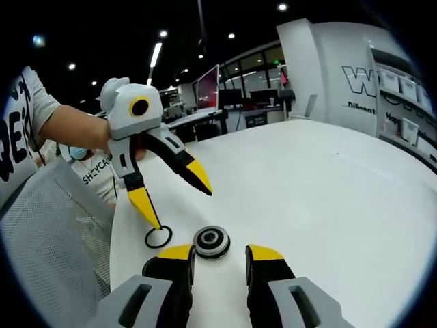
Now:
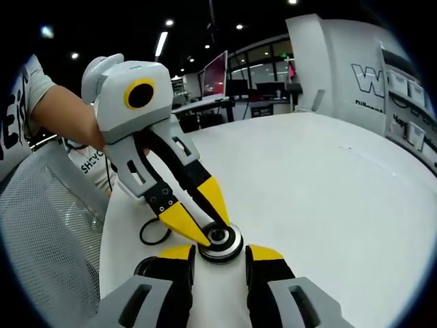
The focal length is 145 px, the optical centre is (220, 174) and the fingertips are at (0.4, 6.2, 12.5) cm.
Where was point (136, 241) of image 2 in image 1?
[141, 246]
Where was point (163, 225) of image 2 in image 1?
[165, 229]
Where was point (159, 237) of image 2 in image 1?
[163, 240]
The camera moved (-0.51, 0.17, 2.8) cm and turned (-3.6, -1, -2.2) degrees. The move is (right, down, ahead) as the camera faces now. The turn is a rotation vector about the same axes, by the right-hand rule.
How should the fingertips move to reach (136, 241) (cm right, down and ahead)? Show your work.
In image 1: (141, 246)
Lens distortion: large, but it has little effect on this depth
Without the rotation = (141, 246) rotated by (3.6, 1, 2.2) degrees = (144, 231)
Disparity in y = 231 − 241 = -10 px
Pixels from centre = 231 − 174 = 57 px
Depth = (focal length × move down − pixels from centre × move ahead) / disparity = (145 × 0.17 − 57 × 2.8) / (-10) = (24.65 − 159.6) / (-10) = -134.95 / (-10) = 13.5 cm
Right of the camera ≈ -9.8 cm
Down from the camera ≈ 7.9 cm
Offset = (right, down, depth) − fingertips = (-9.8, 7.9, 13.5) − (0.4, 6.2, 12.5) = (-10.2, 1.7, 1.0) cm
If I closed now, would that point be between the fingertips? no
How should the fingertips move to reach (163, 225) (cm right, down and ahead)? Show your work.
In image 1: (165, 229)
Lens distortion: small
Without the rotation = (165, 229) rotated by (3.6, 1, 2.2) degrees = (167, 216)
Disparity in y = 216 − 225 = -9 px, too small to triangulate
Depth ≈ 16.0 cm
Right of the camera ≈ -7.0 cm
Down from the camera ≈ 6.4 cm
Offset = (right, down, depth) − fingertips = (-7.0, 6.4, 16.0) − (0.4, 6.2, 12.5) = (-7.4, 0.2, 3.5) cm
If I closed now, would that point be between the fingertips? no
